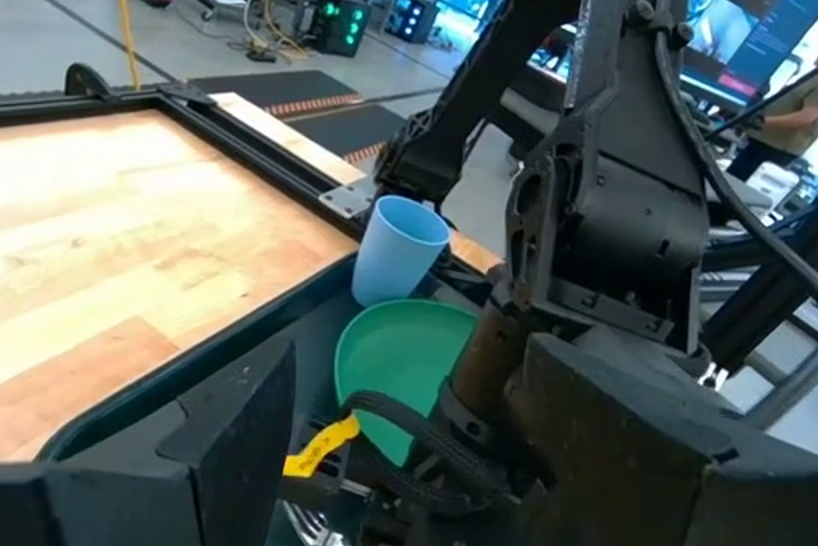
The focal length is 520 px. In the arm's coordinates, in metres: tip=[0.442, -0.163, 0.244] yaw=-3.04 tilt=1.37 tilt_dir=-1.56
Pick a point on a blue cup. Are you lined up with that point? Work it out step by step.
Blue cup: at (399, 248)
Going straight down, the gripper lands: below the image
Gap right in the image ≈ 0.089 m
Gap up in the image ≈ 0.349 m
Image right, in the arm's axes = (cos(yaw), sin(yaw)) = (cos(-3.04), sin(-3.04)) = (-0.995, -0.101)
Image up, in the arm's axes = (-sin(yaw), cos(yaw)) = (0.101, -0.995)
Move = gap right × image right + gap up × image up = 0.089 × (-0.995, -0.101) + 0.349 × (0.101, -0.995) = (-0.053, -0.356) m
Goal = tip + move = (0.442, -0.163) + (-0.053, -0.356) = (0.389, -0.519) m
Distance to move = √((-0.053)² + (-0.356)²) = 0.360 m
Lined up (within 0.02 m)? 0.360 ≥ 0.02, so no
